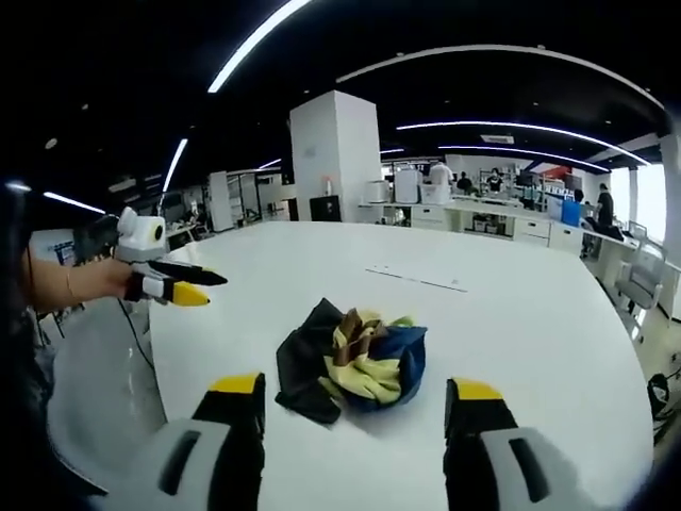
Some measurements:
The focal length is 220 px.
Query: How far back from the lens is the spot at pixel 254,347? Reply in plain English.
Result: Looking through the camera, the spot at pixel 254,347 is about 33.8 cm away.
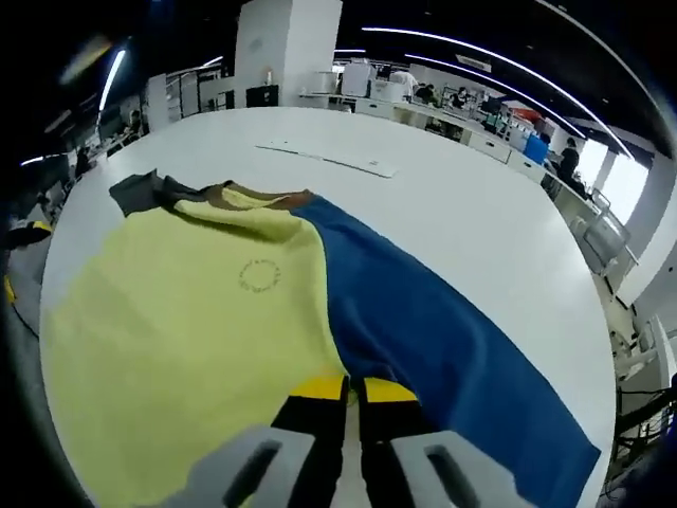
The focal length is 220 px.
Query: How far back from the lens is the spot at pixel 184,231? Reply in plain English.
Result: Looking through the camera, the spot at pixel 184,231 is about 19.3 cm away.
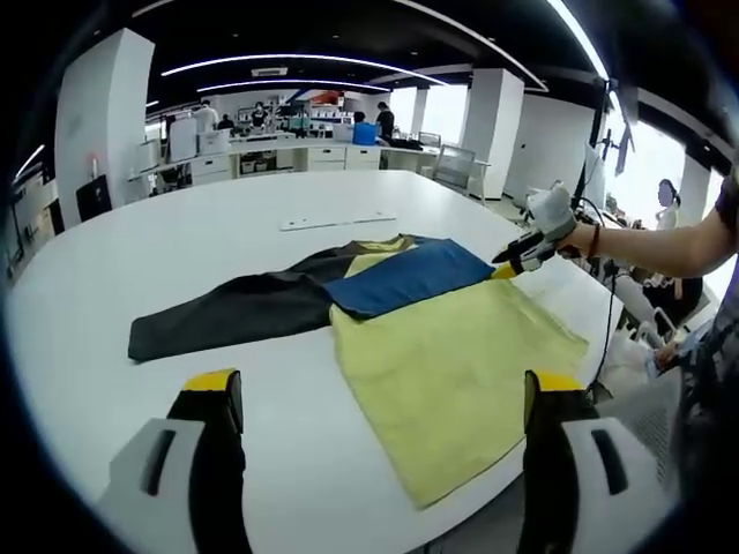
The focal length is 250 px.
Query: How far back from the lens is the spot at pixel 404,87? Reply in plain English.
Result: Looking through the camera, the spot at pixel 404,87 is about 541.6 cm away.
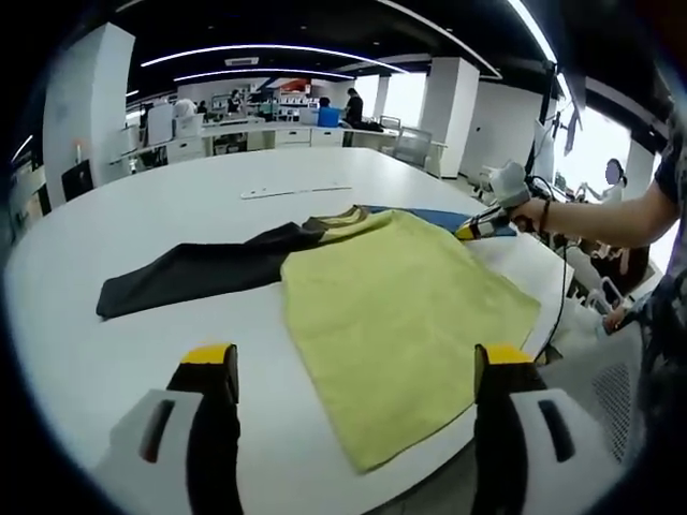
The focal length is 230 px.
Query: How far back from the lens is the spot at pixel 391,322? Reply in plain English.
Result: Looking through the camera, the spot at pixel 391,322 is about 25.0 cm away.
